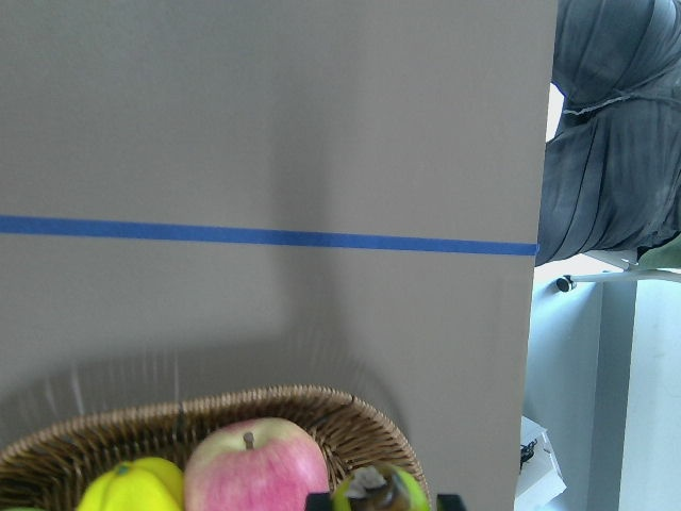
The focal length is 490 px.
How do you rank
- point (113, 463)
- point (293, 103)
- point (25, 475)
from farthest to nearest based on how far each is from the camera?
point (293, 103) → point (113, 463) → point (25, 475)

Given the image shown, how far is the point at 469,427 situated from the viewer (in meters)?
0.41

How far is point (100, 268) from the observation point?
29.7cm

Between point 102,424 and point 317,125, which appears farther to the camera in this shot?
point 317,125

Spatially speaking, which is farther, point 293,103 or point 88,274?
point 293,103

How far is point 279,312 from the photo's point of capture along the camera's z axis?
1.115 ft

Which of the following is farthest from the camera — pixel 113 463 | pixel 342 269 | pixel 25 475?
pixel 342 269

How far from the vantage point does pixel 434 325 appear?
0.39m

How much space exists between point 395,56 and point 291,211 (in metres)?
0.14

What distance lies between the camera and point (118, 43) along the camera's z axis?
0.29 metres

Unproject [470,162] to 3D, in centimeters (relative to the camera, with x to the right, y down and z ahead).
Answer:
(10.2, -7.2, 38.5)

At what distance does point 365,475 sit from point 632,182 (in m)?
0.87

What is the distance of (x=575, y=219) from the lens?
85.2 centimetres

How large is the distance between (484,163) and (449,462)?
0.24 metres

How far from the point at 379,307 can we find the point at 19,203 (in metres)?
0.24

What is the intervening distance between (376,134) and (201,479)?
247 millimetres

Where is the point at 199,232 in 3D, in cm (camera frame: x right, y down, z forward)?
(-9.1, -1.4, 31.6)

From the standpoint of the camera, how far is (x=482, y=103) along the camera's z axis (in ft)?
1.26

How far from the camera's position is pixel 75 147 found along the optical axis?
0.941 ft

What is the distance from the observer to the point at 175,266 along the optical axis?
313mm

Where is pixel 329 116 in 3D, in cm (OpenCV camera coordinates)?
(-0.8, -9.5, 34.1)

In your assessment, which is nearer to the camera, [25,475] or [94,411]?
[25,475]

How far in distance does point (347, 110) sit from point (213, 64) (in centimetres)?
9.4
